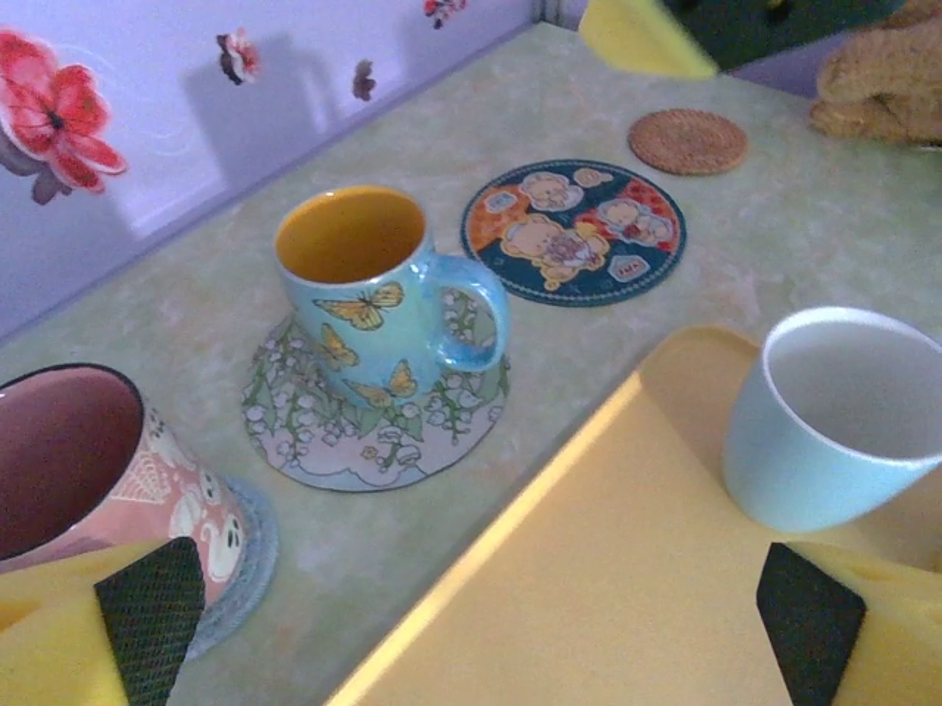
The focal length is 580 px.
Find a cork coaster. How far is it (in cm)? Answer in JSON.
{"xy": [679, 140], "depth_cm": 53.9}
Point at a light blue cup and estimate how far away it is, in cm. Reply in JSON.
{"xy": [835, 425], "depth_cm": 29.7}
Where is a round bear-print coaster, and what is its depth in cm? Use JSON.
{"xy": [570, 231], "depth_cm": 47.2}
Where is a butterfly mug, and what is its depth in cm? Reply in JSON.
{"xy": [377, 352], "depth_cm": 32.2}
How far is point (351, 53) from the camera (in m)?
0.583
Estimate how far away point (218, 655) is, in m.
0.288
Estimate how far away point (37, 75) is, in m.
0.399
